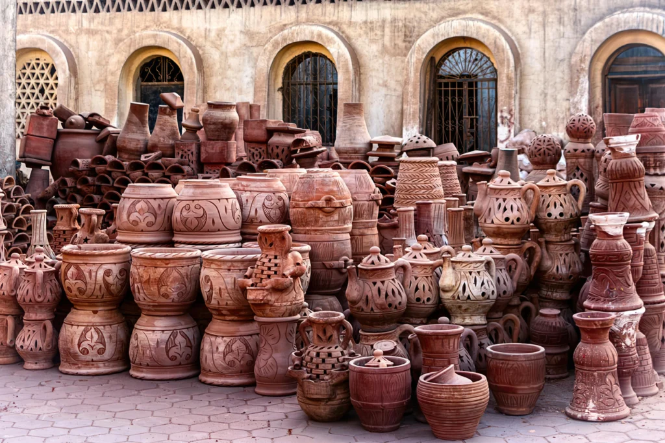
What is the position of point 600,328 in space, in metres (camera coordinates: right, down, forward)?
(1.65, 0.66, 4.98)

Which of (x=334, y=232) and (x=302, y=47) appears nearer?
(x=334, y=232)

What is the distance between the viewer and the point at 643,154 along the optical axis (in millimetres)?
6164

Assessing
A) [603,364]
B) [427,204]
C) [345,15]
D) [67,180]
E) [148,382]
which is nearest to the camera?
[603,364]

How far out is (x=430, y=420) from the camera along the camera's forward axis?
183 inches

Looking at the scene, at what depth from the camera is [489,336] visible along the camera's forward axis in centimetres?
578

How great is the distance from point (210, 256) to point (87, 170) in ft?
20.3

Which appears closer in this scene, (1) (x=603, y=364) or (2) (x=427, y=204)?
(1) (x=603, y=364)

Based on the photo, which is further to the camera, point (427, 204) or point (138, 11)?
point (138, 11)

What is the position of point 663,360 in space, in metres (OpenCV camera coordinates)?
(2.41, 1.01, 5.91)

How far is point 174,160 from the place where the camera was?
10.6m

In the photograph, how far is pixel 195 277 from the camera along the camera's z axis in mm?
6039

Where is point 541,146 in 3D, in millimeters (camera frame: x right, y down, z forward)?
(1873, -671, 7246)

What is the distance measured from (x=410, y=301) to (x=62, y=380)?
8.54 ft

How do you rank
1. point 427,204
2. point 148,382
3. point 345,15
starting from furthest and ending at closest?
point 345,15, point 427,204, point 148,382

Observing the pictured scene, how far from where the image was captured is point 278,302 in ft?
18.1

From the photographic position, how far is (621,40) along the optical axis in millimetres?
12898

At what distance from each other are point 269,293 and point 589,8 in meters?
9.58

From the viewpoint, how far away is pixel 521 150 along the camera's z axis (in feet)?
41.0

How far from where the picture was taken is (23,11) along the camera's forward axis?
16344mm

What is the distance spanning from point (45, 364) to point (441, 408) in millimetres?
3305

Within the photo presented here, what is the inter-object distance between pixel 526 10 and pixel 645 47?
1.97 meters

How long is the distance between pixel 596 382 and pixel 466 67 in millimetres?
9781
